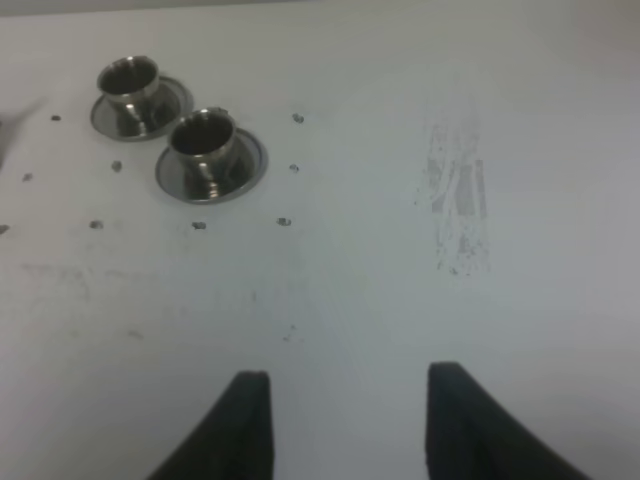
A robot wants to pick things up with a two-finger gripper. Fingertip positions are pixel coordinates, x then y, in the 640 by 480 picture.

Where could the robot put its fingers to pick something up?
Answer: [[96, 113], [179, 86]]

